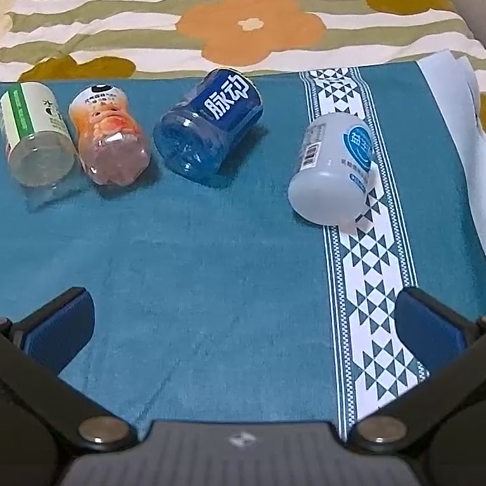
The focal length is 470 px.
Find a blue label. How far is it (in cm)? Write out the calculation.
Pixel: (358, 140)
Endpoints: (350, 129), (371, 161)
Apparent size = √((371 − 350)² + (161 − 129)²) = 38 px
True size ≈ 3.0 cm
Distance from the camera = focal length × true size / apparent size = 470 × 3.0 / 38 = 37.1 cm
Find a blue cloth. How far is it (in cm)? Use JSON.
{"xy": [210, 287], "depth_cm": 34.2}
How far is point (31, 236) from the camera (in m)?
0.373
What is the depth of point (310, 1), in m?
0.960
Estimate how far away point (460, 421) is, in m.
0.055
